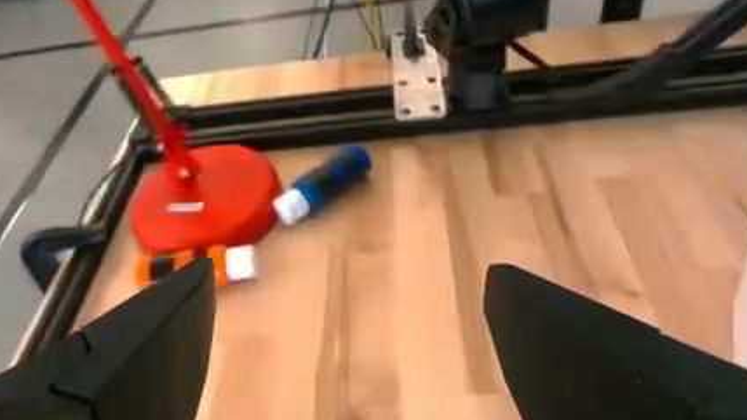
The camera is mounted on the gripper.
Along the approach direction, how far is the blue bottle at (x=324, y=183) past the fingertips, in inches? Tell me briefly.
=> About 15.1 in along the axis.
